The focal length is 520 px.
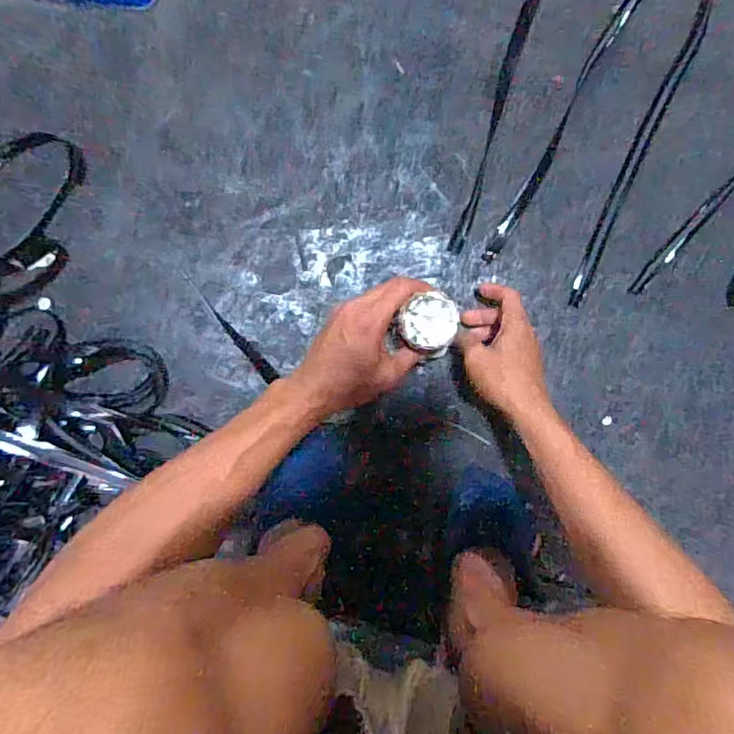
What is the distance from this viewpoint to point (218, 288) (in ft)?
1.857

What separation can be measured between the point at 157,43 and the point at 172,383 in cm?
36.9

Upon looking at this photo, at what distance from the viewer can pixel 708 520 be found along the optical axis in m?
0.583

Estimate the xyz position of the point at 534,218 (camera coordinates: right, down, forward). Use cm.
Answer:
(19.3, -17.1, 56.8)

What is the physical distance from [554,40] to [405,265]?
31.5cm

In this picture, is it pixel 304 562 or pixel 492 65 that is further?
pixel 492 65

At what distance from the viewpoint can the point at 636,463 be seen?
1.912 ft

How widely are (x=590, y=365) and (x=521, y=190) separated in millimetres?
214

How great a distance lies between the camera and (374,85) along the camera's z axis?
0.559 meters

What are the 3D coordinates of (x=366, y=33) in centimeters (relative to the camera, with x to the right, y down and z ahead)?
(-0.1, -37.9, 55.2)

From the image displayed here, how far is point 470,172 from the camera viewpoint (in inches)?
22.21

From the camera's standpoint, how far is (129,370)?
0.558 m

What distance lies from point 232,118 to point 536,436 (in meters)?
0.458

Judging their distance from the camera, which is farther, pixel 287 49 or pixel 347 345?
pixel 287 49

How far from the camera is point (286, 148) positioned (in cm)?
56.7

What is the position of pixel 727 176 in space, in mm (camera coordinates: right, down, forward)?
(425, -224, 557)

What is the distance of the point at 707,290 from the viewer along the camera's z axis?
0.560m

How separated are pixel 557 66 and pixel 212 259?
1.466 feet

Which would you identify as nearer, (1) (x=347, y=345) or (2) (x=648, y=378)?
(1) (x=347, y=345)

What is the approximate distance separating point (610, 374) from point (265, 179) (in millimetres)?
442

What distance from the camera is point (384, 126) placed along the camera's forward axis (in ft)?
1.846
